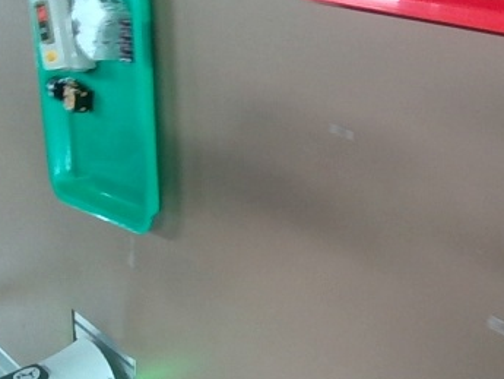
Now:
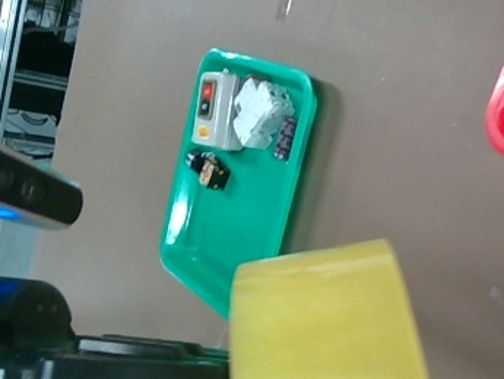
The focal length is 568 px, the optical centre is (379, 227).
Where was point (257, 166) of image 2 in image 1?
[115, 77]
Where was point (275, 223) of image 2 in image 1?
[145, 126]
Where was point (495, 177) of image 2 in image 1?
[310, 23]
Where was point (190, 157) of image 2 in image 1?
[50, 87]
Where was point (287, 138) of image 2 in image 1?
[127, 40]
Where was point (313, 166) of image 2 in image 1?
[161, 61]
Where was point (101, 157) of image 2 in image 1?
out of view
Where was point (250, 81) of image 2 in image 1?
out of view
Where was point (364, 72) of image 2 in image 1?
out of view
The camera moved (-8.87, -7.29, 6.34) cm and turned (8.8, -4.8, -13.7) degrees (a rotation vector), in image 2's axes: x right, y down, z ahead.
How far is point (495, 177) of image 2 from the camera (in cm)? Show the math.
Match in image 1: (310, 23)
Lens distortion: small
With the camera's turn undone = (310, 23) rotated by (-8.8, 4.8, 13.7) degrees = (397, 112)
Disparity in x = 397 - 495 = -98 px
Pixels from centre = 397 - 379 = 18 px
Depth = (focal length * move right - pixels from centre * move ahead) / disparity = (568 * (-8.87) - 18 * 6.34) / (-98) = (-5038.16 - 114.12) / (-98) = -5152.28 / (-98) = 52.6 cm
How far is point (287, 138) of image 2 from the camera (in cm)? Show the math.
Match in image 1: (127, 40)
Lens distortion: small
With the camera's turn undone = (127, 40) rotated by (-8.8, 4.8, 13.7) degrees = (228, 92)
Disparity in x = 228 - 287 = -59 px
Pixels from centre = 228 - 379 = -151 px
Depth = (focal length * move right - pixels from centre * move ahead) / disparity = (568 * (-8.87) - (-151) * 6.34) / (-59) = (-5038.16 - (-957.34)) / (-59) = -4080.82 / (-59) = 69.2 cm
